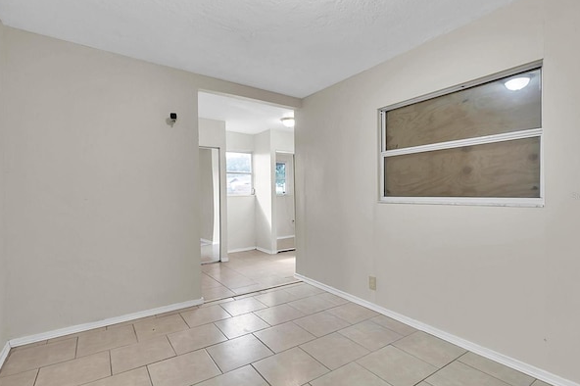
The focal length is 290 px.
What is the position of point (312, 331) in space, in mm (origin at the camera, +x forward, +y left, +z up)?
(2546, -194, -1210)

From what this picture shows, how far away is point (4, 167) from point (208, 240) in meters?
4.20

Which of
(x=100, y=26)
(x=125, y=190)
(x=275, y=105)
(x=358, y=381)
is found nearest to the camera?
(x=358, y=381)

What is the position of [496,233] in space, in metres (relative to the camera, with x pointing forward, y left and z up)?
(2.08, -1.48, -0.29)

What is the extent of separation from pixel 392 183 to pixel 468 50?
1255 millimetres

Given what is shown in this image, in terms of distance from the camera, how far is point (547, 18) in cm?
184

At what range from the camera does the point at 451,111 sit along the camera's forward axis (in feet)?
7.99

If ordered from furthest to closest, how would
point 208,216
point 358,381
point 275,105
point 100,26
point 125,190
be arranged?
point 208,216
point 275,105
point 125,190
point 100,26
point 358,381

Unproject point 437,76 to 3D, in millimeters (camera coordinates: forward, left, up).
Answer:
(2450, -1235, 970)

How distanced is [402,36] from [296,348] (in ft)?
8.71

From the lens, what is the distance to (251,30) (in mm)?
2347

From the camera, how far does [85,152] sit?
262 cm

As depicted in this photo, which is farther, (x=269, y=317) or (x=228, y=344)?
(x=269, y=317)

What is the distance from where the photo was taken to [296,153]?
4130 mm

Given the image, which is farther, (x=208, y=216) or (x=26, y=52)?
(x=208, y=216)

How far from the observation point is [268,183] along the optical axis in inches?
232

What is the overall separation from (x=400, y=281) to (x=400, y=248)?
316 millimetres

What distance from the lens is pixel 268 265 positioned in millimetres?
4961

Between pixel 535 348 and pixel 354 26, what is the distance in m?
2.58

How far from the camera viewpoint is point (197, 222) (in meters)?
3.21

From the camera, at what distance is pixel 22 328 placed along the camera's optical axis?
236cm

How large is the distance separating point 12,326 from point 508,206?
3.83 m
